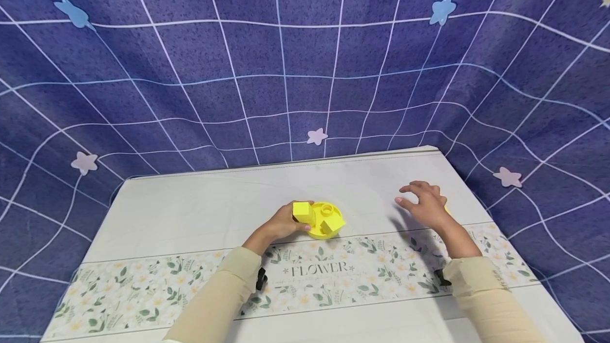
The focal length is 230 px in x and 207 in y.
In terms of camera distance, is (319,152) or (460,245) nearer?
(460,245)

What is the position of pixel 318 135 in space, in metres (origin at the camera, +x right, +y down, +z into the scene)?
(0.039, -0.114, 0.664)

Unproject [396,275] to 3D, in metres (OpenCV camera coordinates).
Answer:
(0.198, 0.249, 0.495)

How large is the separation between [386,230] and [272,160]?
39.5cm

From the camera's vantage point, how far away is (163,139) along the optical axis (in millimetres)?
601

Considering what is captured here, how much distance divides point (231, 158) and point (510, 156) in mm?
714

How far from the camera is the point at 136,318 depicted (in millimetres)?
474

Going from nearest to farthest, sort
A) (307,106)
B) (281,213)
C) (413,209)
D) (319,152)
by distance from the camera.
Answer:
1. (413,209)
2. (281,213)
3. (307,106)
4. (319,152)

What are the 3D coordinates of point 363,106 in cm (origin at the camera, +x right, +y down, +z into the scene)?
(14.7, -18.1, 57.7)

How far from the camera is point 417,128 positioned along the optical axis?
0.691 meters

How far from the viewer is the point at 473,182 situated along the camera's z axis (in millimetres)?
650

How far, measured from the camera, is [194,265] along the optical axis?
540 millimetres

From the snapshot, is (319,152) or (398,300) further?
(319,152)

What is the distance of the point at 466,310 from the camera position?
35.6cm

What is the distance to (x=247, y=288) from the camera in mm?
398

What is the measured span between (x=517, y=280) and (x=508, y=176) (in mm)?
254

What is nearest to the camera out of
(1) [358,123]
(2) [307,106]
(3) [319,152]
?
(2) [307,106]

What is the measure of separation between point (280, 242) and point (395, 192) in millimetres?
345

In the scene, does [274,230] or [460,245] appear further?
[274,230]

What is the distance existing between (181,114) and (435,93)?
25.04 inches

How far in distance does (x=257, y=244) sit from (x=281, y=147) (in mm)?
334

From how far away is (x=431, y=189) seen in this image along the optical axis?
0.502m

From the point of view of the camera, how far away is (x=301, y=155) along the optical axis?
0.726 meters
